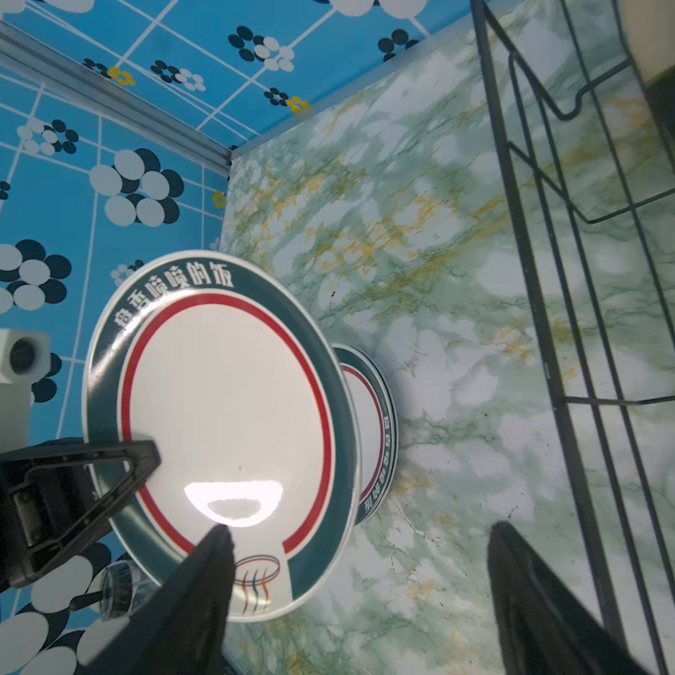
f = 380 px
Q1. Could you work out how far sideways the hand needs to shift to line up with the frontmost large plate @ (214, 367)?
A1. 7.3 centimeters left

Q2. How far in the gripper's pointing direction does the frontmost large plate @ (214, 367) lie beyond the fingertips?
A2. 10.7 centimeters

